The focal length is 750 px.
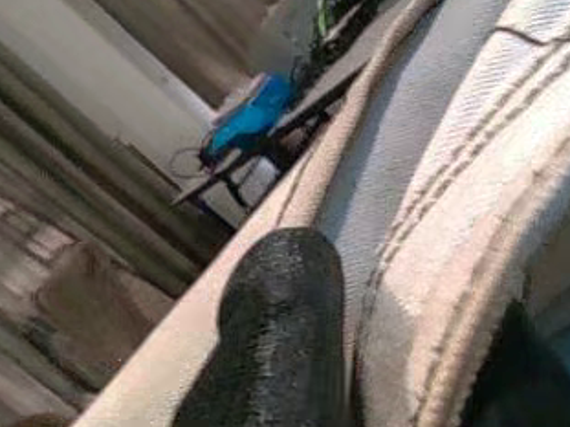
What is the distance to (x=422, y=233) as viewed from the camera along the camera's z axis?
0.08 metres

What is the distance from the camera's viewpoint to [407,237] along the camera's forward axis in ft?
0.28

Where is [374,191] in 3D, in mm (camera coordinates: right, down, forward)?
(14, -3, 113)

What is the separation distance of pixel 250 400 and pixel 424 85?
0.07 m

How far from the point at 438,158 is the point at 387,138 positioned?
0.03 metres

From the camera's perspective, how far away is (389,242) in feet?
0.29

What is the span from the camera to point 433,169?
0.09 m

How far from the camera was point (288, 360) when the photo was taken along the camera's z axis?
0.210 feet

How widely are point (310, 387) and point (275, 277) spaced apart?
0.054 feet

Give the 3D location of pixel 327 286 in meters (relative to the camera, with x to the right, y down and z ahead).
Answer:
(0.004, 0.007, 0.074)

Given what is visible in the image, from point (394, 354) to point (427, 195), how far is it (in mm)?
25

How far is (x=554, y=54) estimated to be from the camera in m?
0.09

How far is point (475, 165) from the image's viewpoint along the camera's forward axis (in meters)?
0.08

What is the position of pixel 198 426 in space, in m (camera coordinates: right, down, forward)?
(-0.007, 0.018, 0.063)

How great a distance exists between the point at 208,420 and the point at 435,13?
8.9 centimetres

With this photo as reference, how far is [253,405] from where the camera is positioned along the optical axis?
6.1 centimetres

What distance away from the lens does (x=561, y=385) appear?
0.06 meters
